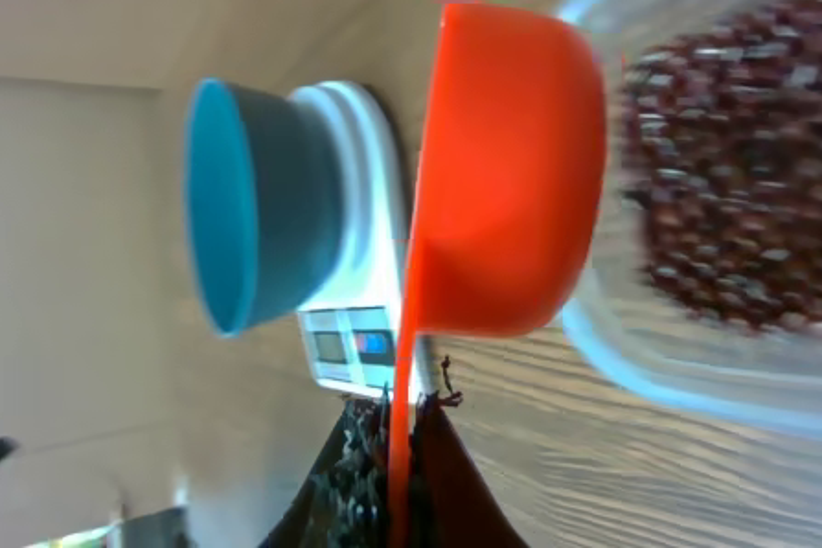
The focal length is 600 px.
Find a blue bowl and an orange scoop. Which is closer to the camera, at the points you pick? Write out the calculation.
Blue bowl: at (262, 192), depth: about 32.2 cm
Orange scoop: at (512, 155), depth: about 9.5 cm
Depths: 9.5 < 32.2
Closer to the camera: orange scoop
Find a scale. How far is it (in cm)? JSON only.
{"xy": [348, 315], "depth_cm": 41.8}
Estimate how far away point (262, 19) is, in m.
0.601
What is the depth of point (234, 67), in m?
0.687
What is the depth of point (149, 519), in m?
1.091
